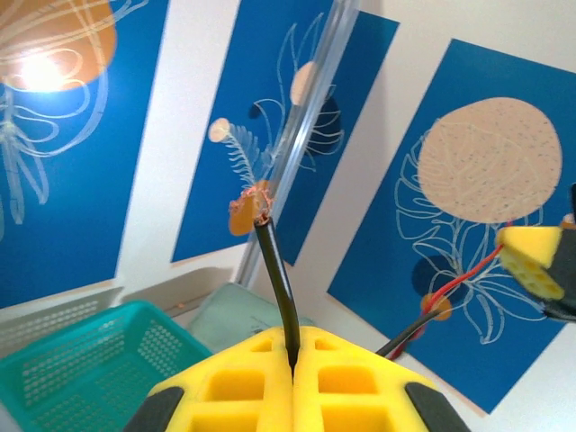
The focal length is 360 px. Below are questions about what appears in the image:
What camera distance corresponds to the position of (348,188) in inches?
32.51

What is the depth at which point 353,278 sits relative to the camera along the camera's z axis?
844 mm

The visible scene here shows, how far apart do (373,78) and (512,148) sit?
31.0 cm

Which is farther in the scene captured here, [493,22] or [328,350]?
[493,22]

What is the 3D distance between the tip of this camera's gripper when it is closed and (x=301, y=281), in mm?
850

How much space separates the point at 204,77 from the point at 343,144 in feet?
1.166

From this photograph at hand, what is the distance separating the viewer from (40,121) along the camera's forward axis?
17.43 inches

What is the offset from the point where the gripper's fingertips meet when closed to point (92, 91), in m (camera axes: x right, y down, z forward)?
(-0.265, -0.202, 0.378)

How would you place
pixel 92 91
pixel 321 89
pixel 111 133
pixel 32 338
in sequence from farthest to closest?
pixel 321 89 > pixel 32 338 > pixel 111 133 > pixel 92 91

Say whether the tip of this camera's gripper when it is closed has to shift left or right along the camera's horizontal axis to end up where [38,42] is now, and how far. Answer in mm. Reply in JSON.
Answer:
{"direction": "left", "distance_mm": 288}

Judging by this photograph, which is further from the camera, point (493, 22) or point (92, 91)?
point (493, 22)

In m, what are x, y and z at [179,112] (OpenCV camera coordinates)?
(-0.184, -0.173, 0.594)

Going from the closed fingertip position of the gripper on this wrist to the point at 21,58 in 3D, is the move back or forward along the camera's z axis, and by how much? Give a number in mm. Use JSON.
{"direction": "forward", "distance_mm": 304}

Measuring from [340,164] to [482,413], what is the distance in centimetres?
60.0

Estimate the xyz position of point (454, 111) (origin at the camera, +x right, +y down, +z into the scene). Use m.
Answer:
(0.320, -0.202, 0.680)

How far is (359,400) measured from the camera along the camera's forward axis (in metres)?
0.060

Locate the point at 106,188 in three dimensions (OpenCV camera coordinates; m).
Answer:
(-0.290, -0.043, 0.561)

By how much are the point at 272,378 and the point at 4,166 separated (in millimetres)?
518

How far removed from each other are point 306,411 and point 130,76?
54.8 centimetres

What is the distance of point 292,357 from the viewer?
0.075 meters

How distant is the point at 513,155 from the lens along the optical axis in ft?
2.078

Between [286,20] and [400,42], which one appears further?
[400,42]

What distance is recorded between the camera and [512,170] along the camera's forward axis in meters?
0.637

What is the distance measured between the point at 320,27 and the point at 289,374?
0.816 m

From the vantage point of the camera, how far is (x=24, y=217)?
19.14 inches

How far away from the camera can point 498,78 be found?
2.078 ft

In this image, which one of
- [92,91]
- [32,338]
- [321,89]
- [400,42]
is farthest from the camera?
[321,89]
